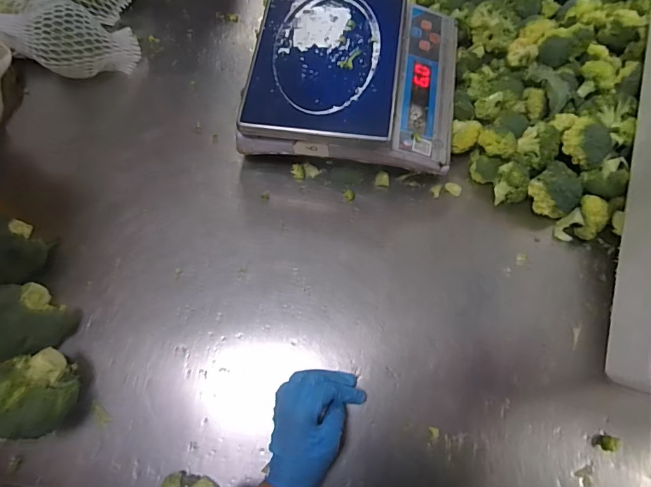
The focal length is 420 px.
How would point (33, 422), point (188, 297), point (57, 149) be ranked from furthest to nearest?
point (57, 149) → point (188, 297) → point (33, 422)

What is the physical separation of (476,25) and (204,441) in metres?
0.73

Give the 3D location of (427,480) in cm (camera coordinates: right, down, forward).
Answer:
(11.8, 27.7, 51.1)

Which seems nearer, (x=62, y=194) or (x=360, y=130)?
(x=360, y=130)

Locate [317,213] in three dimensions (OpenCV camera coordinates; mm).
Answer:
(-13, -45, 626)

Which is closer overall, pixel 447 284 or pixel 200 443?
pixel 200 443

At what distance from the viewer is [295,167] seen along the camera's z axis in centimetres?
64.1

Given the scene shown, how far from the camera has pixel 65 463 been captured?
20.18 inches

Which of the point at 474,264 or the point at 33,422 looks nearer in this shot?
the point at 33,422

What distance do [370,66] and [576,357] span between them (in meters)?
0.47

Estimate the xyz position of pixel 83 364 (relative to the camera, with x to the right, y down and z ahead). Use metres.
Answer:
(-0.317, 0.158, 0.544)

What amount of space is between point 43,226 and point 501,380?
68.2cm

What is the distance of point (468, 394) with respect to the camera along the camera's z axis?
0.55 meters

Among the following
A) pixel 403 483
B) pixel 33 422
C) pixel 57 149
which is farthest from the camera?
pixel 57 149

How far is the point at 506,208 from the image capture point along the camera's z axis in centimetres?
63.6

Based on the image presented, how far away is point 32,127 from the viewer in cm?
65.9

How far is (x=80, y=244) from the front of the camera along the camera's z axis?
1.995 ft

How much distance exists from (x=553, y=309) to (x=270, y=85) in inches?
19.12

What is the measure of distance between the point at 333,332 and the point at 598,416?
0.34 metres

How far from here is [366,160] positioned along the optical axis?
58.7 centimetres

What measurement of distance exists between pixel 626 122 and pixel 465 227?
26.2cm

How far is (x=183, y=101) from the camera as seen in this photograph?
69.3 centimetres

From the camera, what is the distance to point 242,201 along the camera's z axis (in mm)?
635
